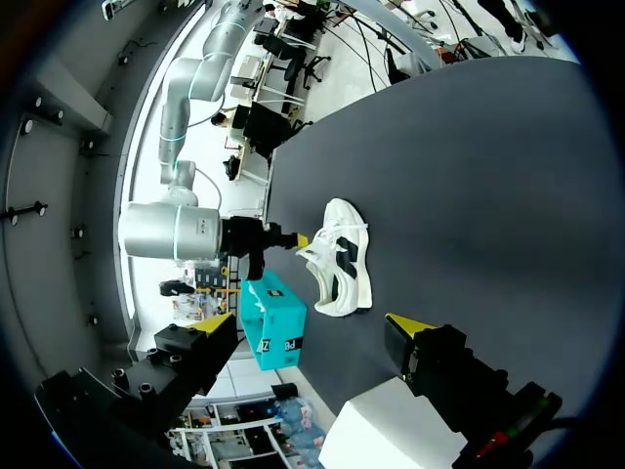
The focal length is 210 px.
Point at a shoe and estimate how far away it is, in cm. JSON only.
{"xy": [337, 259], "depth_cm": 45.3}
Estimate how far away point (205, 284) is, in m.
2.784
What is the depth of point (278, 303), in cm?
68.5
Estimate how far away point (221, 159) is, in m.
2.972
